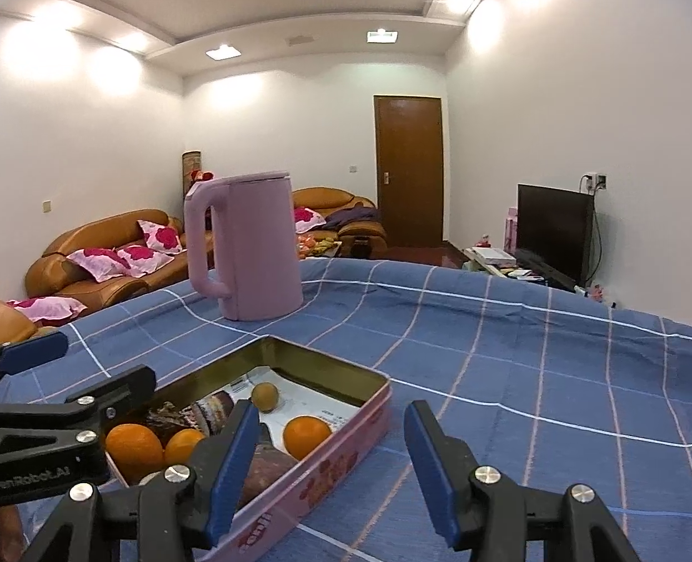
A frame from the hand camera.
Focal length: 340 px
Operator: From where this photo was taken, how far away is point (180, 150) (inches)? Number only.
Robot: 159.4
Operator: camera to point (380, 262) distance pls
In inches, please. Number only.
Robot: 21.6
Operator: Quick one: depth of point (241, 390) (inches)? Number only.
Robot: 12.3
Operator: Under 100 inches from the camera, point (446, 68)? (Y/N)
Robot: N.
